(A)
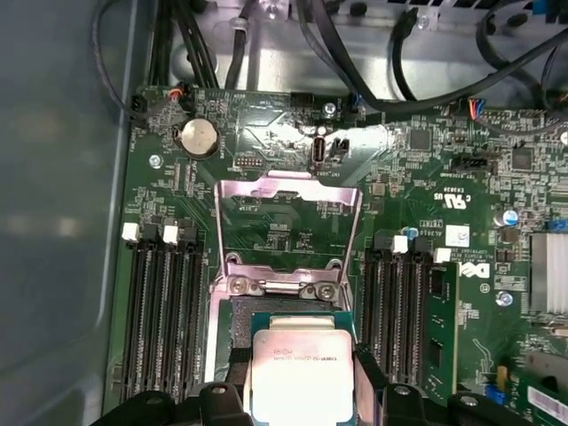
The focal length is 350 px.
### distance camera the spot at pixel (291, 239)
Roughly 19.2 cm.

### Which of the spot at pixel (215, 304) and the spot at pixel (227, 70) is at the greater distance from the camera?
The spot at pixel (227, 70) is deeper.

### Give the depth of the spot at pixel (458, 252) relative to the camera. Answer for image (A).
Its depth is about 19.2 cm.

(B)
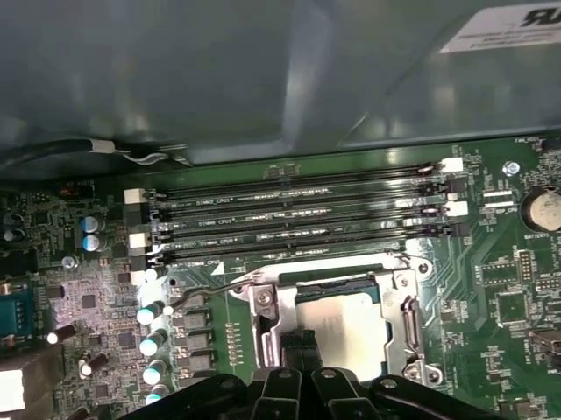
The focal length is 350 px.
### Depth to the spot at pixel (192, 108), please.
I'd say 10.5 cm.

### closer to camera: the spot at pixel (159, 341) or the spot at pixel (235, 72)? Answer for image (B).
That's the spot at pixel (235, 72).

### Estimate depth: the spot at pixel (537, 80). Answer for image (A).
20.0 cm from the camera.

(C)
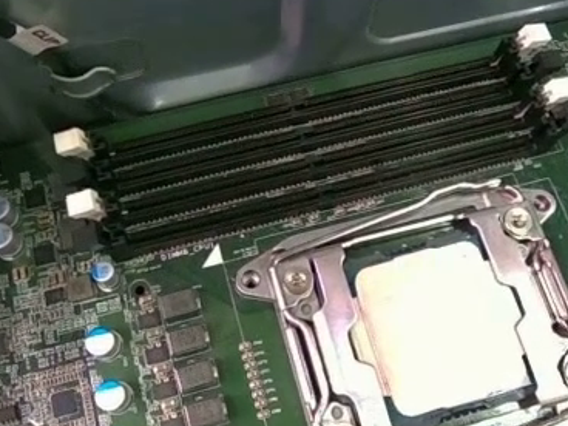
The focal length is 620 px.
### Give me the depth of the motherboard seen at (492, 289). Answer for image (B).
That's 17.8 cm.

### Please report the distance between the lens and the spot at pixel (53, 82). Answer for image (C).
Roughly 17.5 cm from the viewpoint.

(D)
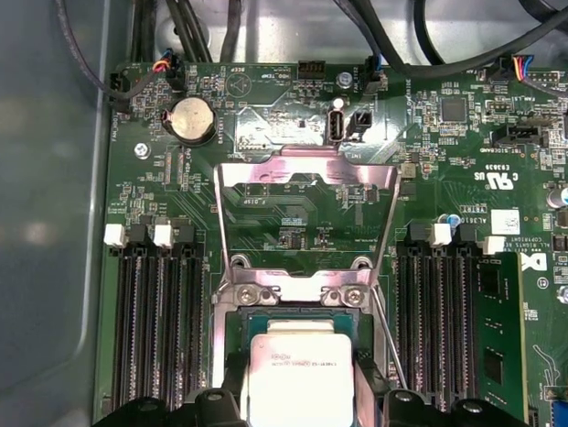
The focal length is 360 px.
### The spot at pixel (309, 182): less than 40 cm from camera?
yes

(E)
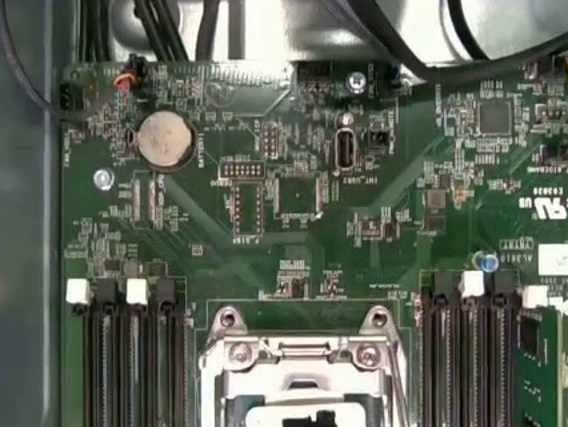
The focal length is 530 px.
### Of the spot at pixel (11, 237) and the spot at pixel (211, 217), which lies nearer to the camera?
Looks like the spot at pixel (11, 237).

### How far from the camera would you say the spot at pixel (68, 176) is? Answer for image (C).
Roughly 17.3 cm.

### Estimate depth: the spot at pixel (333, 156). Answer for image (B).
Somewhere near 17.5 cm.

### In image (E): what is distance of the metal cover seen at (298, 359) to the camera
19.0 cm from the camera.

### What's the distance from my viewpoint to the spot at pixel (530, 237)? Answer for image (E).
That's 19.7 cm.

